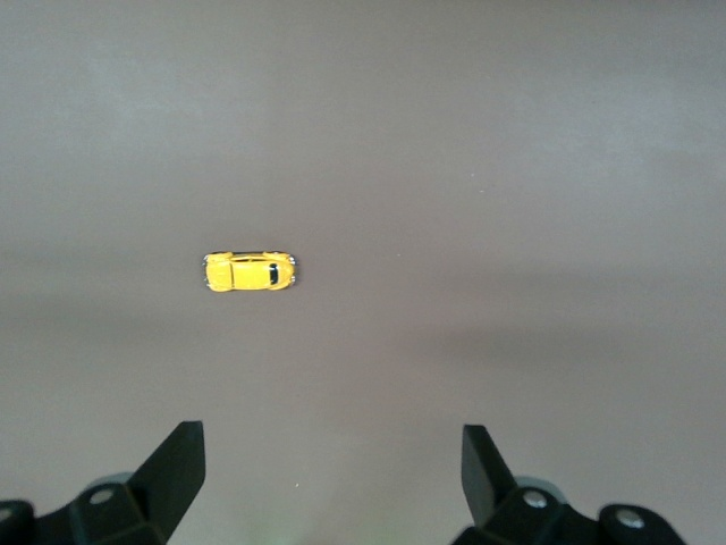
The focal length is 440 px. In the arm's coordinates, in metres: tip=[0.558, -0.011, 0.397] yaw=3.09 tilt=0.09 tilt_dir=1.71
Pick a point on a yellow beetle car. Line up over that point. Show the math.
Yellow beetle car: pixel (230, 271)
Spot straight below the gripper: (348, 258)
Offset right in the picture ≈ -0.141 m
Offset up in the picture ≈ -0.010 m
Picture right, in the arm's axes = (cos(yaw), sin(yaw)) = (cos(3.09), sin(3.09)) = (-0.999, 0.052)
Picture up, in the arm's axes = (-sin(yaw), cos(yaw)) = (-0.052, -0.999)
Move = offset right × picture right + offset up × picture up = -0.141 × (-0.999, 0.052) + (-0.010) × (-0.052, -0.999) = (0.141, 0.003) m
Target = tip + move = (0.558, -0.011) + (0.141, 0.003) = (0.699, -0.008) m
Length of the move = √(0.141² + 0.003²) = 0.141 m
Lined up before moving (within 0.02 m)? 0.141 ≥ 0.02, so no
